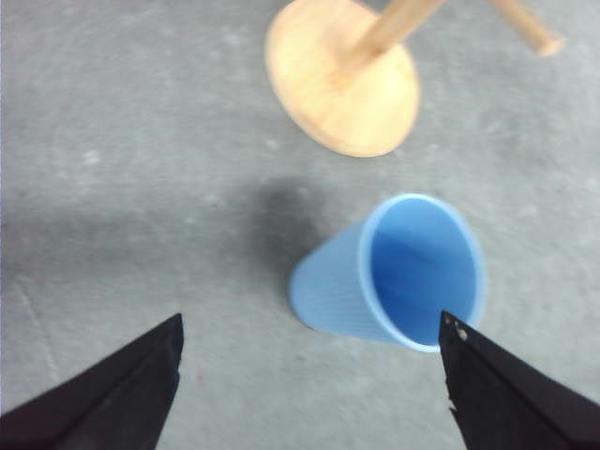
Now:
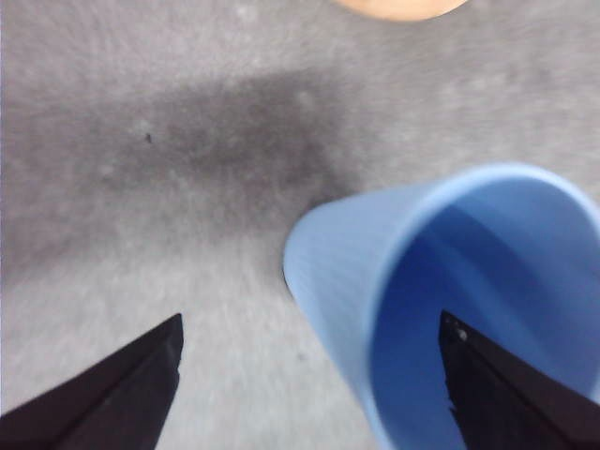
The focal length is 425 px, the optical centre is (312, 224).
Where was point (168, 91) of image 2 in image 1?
[228, 179]
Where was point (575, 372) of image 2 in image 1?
[462, 307]
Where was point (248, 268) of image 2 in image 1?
[267, 290]
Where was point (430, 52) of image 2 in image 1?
[372, 175]
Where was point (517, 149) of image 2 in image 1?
hidden
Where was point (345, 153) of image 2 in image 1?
[326, 225]
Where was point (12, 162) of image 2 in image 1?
[137, 208]
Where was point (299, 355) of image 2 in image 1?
[298, 356]
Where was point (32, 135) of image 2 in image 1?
[151, 195]
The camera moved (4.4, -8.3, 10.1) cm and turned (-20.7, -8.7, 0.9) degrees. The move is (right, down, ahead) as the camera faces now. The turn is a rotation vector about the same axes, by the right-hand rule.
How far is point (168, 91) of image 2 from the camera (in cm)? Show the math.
Same point in image 1: (228, 179)
Lens distortion: small
Without the rotation = (228, 179) rotated by (20.7, 8.7, -0.9) degrees = (287, 13)
Parallax in x = 287 - 168 = 119 px
Pixels from centre = 287 - 312 = -25 px
Depth = (focal length × move right - pixels from centre × move ahead) / parallax = (425 × 4.4 - (-25) × 10.1) / 119 = (1870 - (-252.5)) / 119 = 2122.5 / 119 = 17.8 cm
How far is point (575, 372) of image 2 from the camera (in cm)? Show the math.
Same point in image 1: (462, 307)
Lens distortion: small
Without the rotation = (462, 307) rotated by (20.7, 8.7, -0.9) degrees = (539, 149)
Parallax in y = 149 - 372 = -223 px
Pixels from centre = 149 - 224 = -75 px
Depth = (focal length × move down - pixels from centre × move ahead) / parallax = (425 × (-8.3) - (-75) × 10.1) / (-223) = (-3527.5 - (-757.5)) / (-223) = -2770 / (-223) = 12.4 cm
